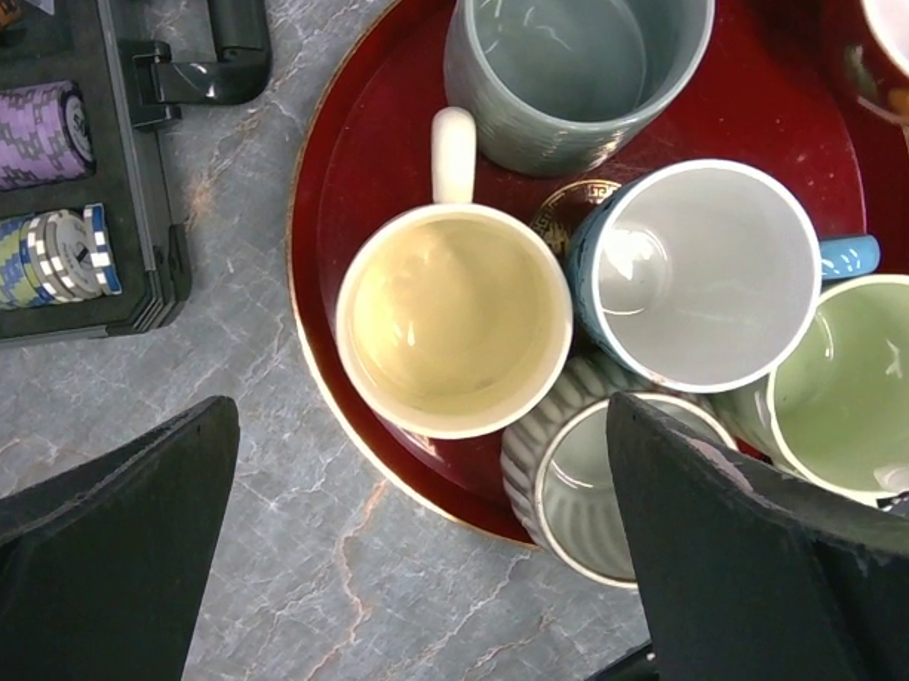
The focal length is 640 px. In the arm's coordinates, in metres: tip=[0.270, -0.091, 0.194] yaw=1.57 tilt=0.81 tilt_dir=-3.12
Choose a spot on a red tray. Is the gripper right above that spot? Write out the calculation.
Red tray: at (759, 116)
Going straight down, the gripper lands at: (430, 337)
Offset right in the image ≈ 0.166 m
Offset up in the image ≈ 0.110 m
Image right, in the arm's axes = (cos(yaw), sin(yaw)) = (cos(1.57), sin(1.57)) = (0.001, 1.000)
Image up, in the arm's axes = (-sin(yaw), cos(yaw)) = (-1.000, 0.001)
Move = offset right × image right + offset up × image up = 0.166 × (0.001, 1.000) + 0.110 × (-1.000, 0.001) = (-0.110, 0.166) m
Goal = tip + move = (0.270, -0.091) + (-0.110, 0.166) = (0.160, 0.075) m
Length of the move = √((-0.110)² + 0.166²) = 0.199 m
Lined up (within 0.02 m)? 0.199 ≥ 0.02, so no
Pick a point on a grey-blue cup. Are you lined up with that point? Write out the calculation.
Grey-blue cup: at (576, 42)
Going straight down, the gripper lands at: (430, 337)
Offset right in the image ≈ 0.073 m
Offset up in the image ≈ 0.145 m
Image right, in the arm's axes = (cos(yaw), sin(yaw)) = (cos(1.57), sin(1.57)) = (0.001, 1.000)
Image up, in the arm's axes = (-sin(yaw), cos(yaw)) = (-1.000, 0.001)
Move = offset right × image right + offset up × image up = 0.073 × (0.001, 1.000) + 0.145 × (-1.000, 0.001) = (-0.145, 0.073) m
Goal = tip + move = (0.270, -0.091) + (-0.145, 0.073) = (0.125, -0.018) m
Length of the move = √((-0.145)² + 0.073²) = 0.162 m
Lined up (within 0.02 m)? 0.162 ≥ 0.02, so no
